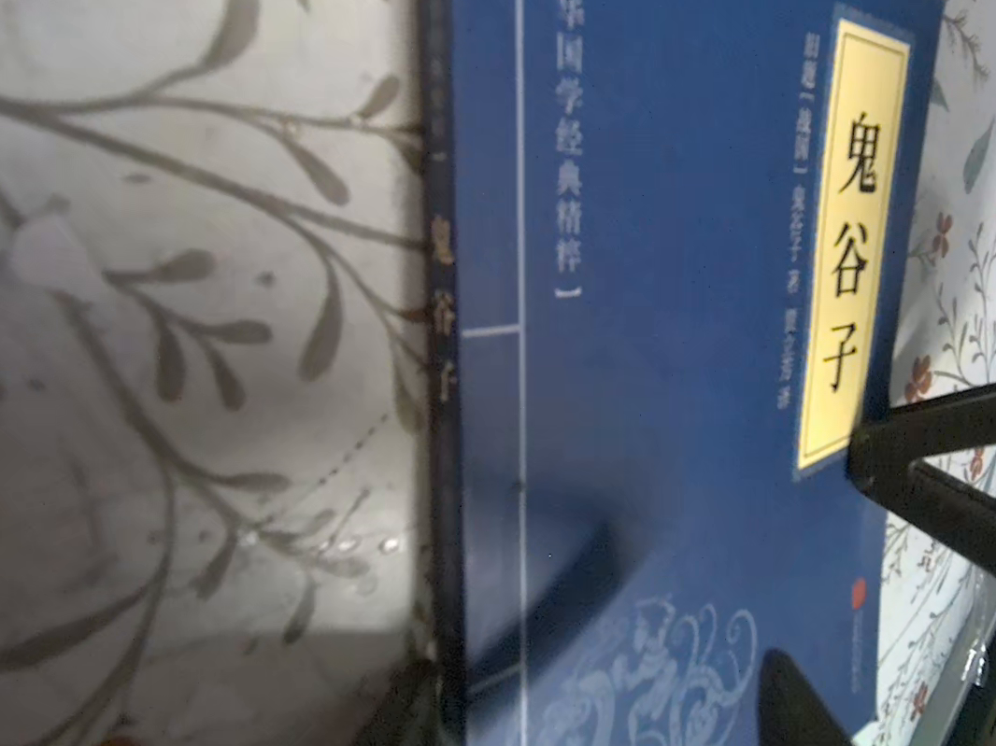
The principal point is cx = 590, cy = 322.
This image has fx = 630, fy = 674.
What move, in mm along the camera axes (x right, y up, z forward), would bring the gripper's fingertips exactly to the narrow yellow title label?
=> [61, 107, 45]
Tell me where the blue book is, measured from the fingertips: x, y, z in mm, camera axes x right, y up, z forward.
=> [14, 90, 6]
